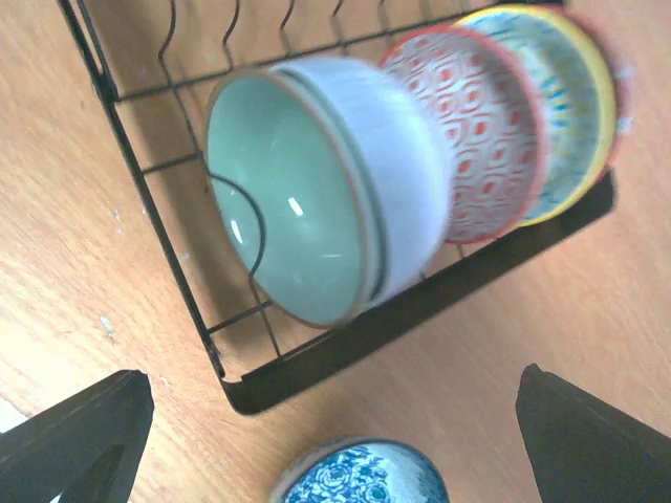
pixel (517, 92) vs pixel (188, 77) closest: pixel (517, 92)
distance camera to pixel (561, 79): 20.8 cm
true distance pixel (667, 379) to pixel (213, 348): 45.5 cm
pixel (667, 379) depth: 41.6 cm
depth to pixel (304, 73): 15.5 cm
